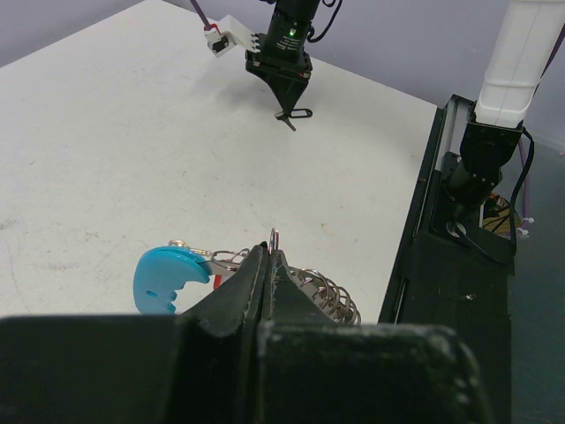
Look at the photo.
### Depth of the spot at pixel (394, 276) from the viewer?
448 millimeters or so.

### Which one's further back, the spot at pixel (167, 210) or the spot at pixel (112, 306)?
The spot at pixel (167, 210) sits farther back.

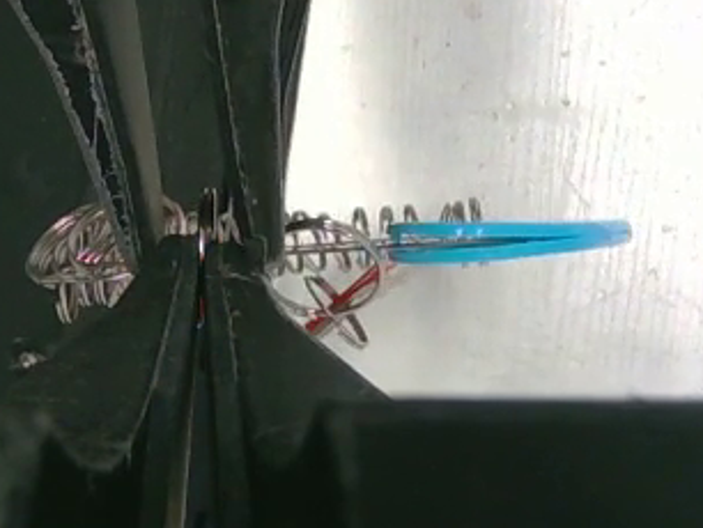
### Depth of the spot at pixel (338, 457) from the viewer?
40 millimeters or so.

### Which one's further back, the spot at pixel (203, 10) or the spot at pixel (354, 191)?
The spot at pixel (354, 191) sits farther back.

